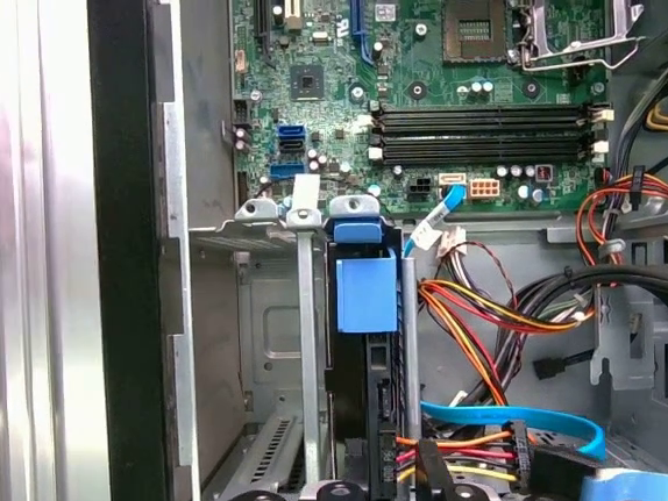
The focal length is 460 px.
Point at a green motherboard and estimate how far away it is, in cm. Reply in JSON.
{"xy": [403, 90], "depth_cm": 30.2}
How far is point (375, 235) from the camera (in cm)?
15.8
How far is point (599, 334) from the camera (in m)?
0.265
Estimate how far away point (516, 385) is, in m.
0.325
